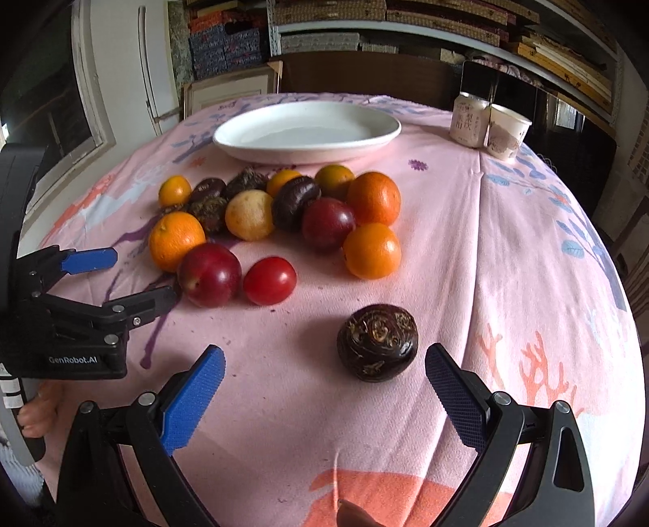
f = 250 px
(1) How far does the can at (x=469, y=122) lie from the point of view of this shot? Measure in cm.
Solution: About 29 cm from the camera.
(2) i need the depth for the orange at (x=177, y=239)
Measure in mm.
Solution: About 148 mm from the camera.
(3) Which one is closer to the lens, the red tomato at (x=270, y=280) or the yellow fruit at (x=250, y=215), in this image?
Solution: Looks like the red tomato.
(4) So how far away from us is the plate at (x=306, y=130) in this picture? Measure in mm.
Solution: I'd estimate 338 mm.
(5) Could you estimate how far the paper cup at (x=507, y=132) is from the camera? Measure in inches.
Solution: It's roughly 10 in from the lens.
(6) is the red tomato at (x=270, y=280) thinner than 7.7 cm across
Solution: yes
